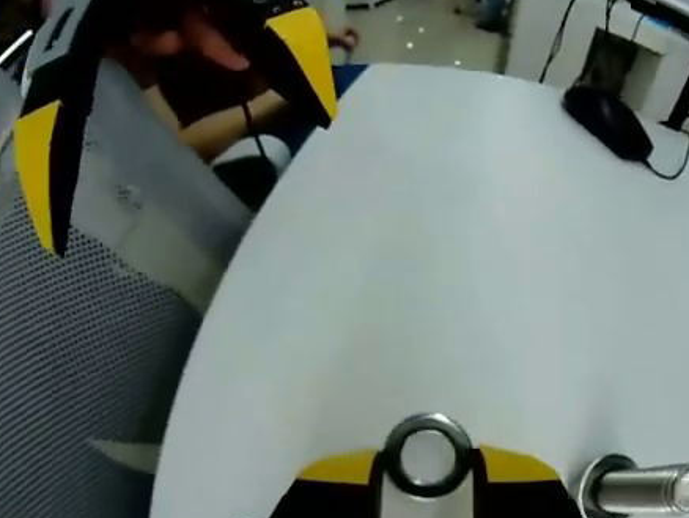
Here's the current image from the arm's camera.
Operator: Report the depth value at the spot at pixel 549,38. (in cm) Tell me briefly.
Robot: Around 128.6 cm.
Operator: Depth check: is the metal washer at pixel 428,457 in front of the spot at pixel 507,22 from the camera's point of view? Yes or no?
Robot: yes
Operator: How far away does the spot at pixel 299,41 sit from the point where this was shot in cm? Tell me briefly.
Robot: Maybe 10.2 cm.
Operator: Camera-to-spot at pixel 406,402 range in cm? Tell me briefly.
Robot: Somewhere near 14.1 cm.
